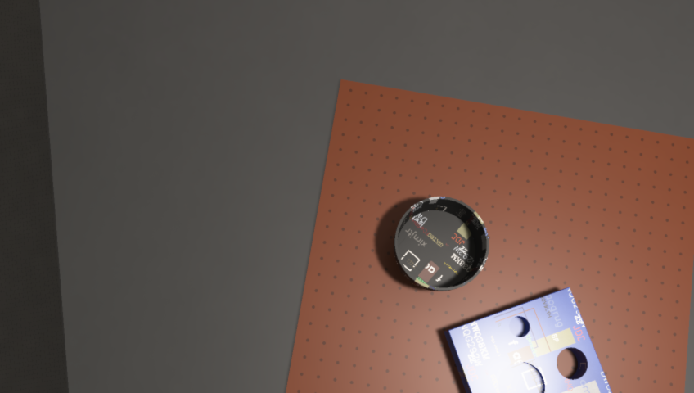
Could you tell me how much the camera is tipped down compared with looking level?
78°

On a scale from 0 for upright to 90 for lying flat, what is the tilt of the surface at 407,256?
90°

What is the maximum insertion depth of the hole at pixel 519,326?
0.6 inches

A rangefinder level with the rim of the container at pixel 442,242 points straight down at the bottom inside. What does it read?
1.6 inches

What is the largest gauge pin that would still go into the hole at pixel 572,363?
1.2 inches

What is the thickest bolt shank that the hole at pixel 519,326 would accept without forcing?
0.8 inches

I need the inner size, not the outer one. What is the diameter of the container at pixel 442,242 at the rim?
3.3 inches

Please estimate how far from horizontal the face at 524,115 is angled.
1°

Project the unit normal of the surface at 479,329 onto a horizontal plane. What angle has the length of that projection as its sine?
0°

